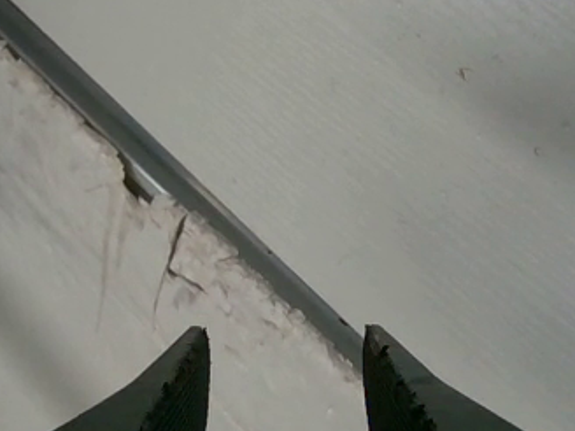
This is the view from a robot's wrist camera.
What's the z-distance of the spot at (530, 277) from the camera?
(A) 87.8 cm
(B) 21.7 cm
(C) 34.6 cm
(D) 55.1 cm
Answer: B
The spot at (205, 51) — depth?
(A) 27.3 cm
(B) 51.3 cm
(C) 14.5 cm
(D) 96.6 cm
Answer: A
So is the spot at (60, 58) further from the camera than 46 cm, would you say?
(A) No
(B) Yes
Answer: A
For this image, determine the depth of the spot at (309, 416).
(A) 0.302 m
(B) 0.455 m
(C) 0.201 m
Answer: A
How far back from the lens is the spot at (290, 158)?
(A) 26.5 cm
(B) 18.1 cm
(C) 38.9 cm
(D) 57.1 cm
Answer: A
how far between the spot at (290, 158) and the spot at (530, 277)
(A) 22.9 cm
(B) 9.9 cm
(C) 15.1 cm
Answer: B
